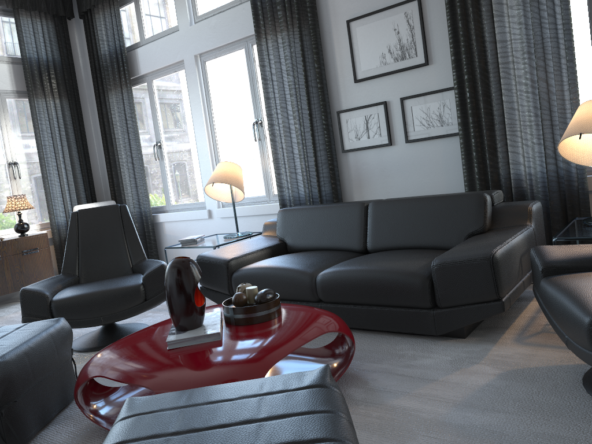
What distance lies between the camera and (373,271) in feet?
8.18

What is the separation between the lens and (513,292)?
2253mm

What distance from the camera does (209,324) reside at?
2.01m

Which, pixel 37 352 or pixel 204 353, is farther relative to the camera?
pixel 37 352

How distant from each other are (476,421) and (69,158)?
5110 millimetres

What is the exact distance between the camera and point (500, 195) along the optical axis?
114 inches

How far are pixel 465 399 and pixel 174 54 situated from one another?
14.0 ft

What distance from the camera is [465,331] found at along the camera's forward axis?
235cm

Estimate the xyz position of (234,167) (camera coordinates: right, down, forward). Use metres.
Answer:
(-0.48, -0.27, 4.01)

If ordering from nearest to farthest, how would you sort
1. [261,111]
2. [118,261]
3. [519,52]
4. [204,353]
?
1. [204,353]
2. [519,52]
3. [118,261]
4. [261,111]

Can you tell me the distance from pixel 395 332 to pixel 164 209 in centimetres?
355

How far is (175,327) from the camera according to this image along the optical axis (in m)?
1.98

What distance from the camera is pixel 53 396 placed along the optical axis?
2142mm

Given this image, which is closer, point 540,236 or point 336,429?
point 336,429

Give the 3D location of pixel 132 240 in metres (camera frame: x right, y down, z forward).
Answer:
(-1.12, 0.27, 3.50)

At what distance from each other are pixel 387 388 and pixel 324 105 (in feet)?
8.20

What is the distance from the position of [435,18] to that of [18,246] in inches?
161

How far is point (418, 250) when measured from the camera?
287 cm

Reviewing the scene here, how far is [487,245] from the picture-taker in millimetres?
2303

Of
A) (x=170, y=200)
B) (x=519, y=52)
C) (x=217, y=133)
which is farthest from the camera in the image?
(x=170, y=200)

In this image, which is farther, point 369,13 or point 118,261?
point 369,13

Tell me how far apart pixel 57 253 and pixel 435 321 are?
436cm

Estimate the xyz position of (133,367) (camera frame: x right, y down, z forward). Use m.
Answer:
(-0.57, 0.58, 1.79)
